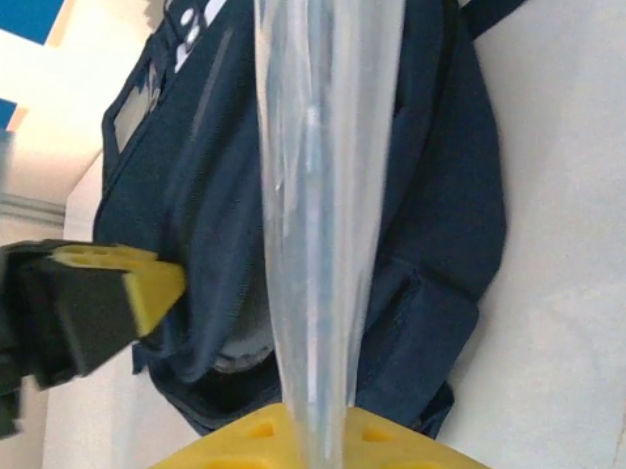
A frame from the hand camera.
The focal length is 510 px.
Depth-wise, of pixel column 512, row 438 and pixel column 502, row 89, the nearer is pixel column 512, row 438.
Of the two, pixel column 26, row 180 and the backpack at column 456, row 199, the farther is pixel column 26, row 180.
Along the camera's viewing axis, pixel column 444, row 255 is 233 millimeters out.
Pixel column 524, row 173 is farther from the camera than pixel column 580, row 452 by 43 millimeters.
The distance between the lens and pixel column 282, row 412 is 86 millimeters.
